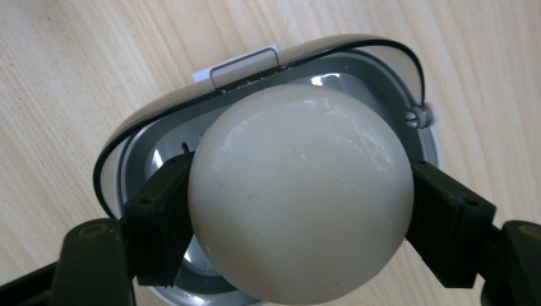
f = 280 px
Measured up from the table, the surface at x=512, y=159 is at 0 millimetres.
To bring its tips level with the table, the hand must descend 42 millimetres.
